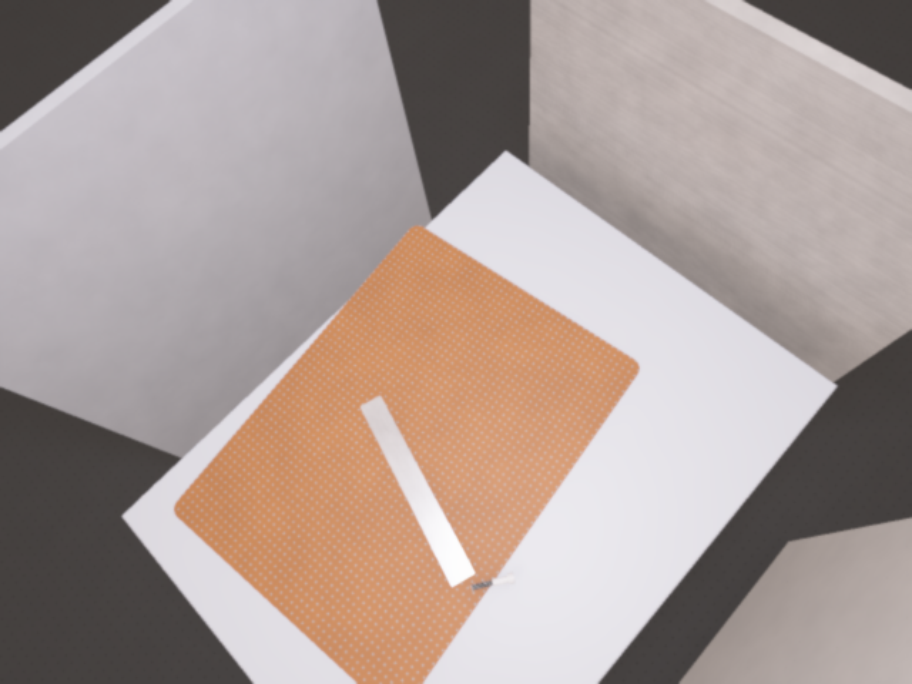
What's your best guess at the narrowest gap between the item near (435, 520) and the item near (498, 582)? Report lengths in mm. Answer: 9
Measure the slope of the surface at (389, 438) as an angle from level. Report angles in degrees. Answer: 0
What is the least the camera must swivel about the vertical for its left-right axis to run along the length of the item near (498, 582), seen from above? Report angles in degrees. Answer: 13
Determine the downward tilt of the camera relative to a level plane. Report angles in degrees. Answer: 68
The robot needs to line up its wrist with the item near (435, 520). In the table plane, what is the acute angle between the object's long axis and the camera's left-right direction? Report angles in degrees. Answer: 61
